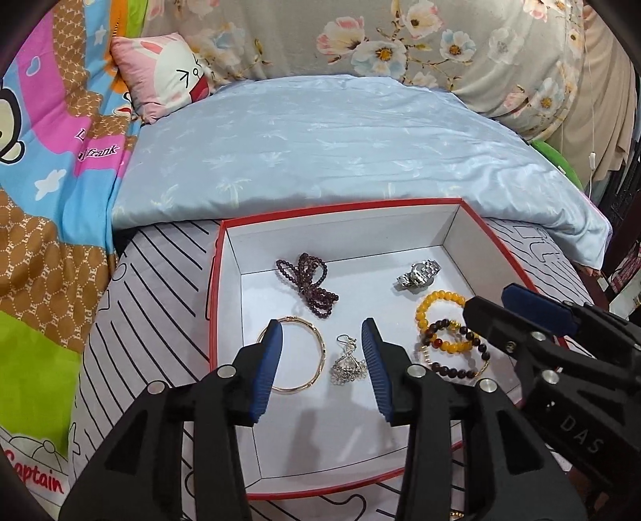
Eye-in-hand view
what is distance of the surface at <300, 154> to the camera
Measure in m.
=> about 0.315 m
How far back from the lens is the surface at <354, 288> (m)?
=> about 0.217 m
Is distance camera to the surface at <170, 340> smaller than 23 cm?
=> yes
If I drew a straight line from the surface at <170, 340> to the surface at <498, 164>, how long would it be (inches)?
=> about 23.5 in
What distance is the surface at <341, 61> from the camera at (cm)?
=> about 71.8 cm
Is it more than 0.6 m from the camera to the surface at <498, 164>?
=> no
